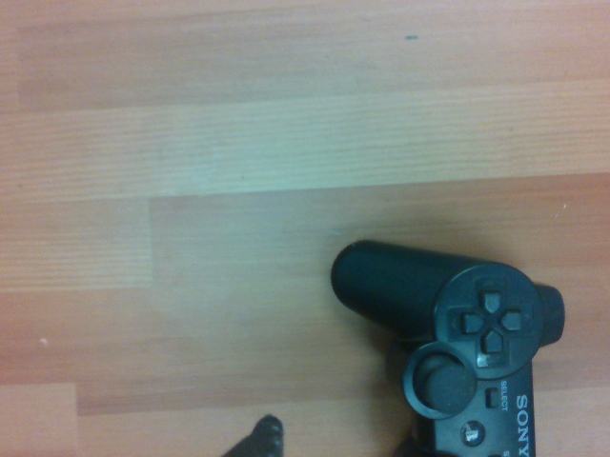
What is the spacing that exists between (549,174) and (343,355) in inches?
5.06

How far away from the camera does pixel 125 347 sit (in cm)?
27.5

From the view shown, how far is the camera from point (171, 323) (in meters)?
0.275

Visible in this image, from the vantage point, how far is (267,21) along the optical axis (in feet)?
0.909

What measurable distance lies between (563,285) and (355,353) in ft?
0.334

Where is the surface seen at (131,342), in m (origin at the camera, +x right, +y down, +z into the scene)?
(-0.083, 0.057, 0.275)

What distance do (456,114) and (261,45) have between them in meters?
0.098

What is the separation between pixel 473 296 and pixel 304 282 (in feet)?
0.270

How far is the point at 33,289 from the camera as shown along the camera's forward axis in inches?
10.91

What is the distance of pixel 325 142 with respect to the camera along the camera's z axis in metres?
0.276

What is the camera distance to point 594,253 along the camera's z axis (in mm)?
271

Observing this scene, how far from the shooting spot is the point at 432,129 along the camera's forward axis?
0.275m

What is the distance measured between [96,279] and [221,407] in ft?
0.278

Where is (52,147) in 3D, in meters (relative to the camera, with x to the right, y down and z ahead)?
(-0.121, -0.036, 0.278)

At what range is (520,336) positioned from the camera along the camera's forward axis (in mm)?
227

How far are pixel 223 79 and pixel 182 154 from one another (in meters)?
0.041

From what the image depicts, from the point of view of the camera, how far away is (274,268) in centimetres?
27.5

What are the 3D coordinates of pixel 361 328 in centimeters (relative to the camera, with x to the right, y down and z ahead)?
(2.6, 5.1, 27.4)
